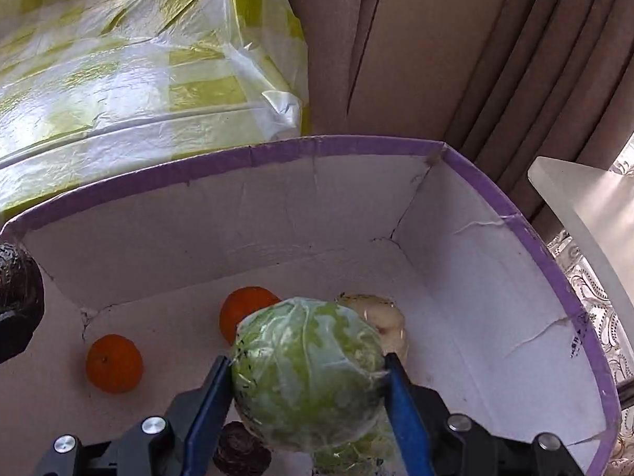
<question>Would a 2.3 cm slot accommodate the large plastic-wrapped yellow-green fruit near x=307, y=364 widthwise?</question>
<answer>no</answer>
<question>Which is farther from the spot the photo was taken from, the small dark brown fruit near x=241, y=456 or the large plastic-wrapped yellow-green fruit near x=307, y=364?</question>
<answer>the small dark brown fruit</answer>
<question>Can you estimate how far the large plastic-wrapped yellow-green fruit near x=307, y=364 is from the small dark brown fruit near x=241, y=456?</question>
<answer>roughly 11.3 cm</answer>
